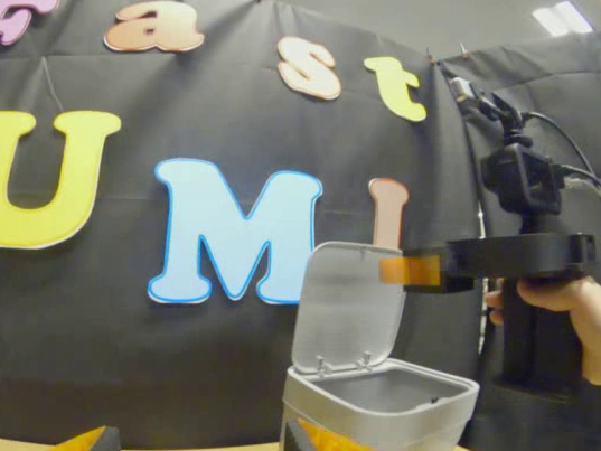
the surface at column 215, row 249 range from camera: 72.3 centimetres.
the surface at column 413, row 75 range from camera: 130.4 centimetres.
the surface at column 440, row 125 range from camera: 129.8 centimetres.
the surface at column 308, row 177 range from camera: 89.0 centimetres.
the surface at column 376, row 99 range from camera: 113.1 centimetres.
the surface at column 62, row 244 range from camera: 58.1 centimetres.
